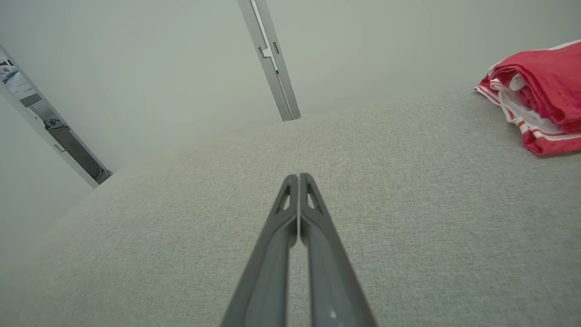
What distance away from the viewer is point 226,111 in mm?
869

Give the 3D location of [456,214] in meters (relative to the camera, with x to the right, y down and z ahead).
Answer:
(0.147, 0.045, 0.197)

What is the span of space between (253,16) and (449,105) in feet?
1.96

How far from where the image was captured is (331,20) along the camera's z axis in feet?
2.12

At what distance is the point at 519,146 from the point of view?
0.23m

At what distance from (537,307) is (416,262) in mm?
75

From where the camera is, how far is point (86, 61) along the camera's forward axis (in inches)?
32.32

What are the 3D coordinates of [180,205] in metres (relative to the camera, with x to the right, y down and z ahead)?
(-0.169, 0.064, 0.340)

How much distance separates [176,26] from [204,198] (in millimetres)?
670

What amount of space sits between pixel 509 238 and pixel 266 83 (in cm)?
74.7

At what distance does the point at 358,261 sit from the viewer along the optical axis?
0.19 meters

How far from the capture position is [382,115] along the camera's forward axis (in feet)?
1.24

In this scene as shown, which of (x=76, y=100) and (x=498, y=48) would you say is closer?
(x=498, y=48)

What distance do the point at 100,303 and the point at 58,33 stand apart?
3.418 feet

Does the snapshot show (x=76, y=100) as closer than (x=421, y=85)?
No

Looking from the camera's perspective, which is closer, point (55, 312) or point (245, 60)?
point (55, 312)

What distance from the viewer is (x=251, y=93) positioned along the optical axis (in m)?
0.81

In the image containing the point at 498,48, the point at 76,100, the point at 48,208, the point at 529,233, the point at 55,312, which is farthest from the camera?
the point at 76,100

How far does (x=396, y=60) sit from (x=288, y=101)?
367 mm

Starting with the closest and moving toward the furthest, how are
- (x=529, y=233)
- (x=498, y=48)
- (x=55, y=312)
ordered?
(x=529, y=233) → (x=55, y=312) → (x=498, y=48)

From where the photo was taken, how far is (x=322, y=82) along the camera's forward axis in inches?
29.66

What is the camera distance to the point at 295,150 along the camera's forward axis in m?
0.36

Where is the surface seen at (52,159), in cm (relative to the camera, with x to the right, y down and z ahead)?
(-90.7, -1.7, 81.0)
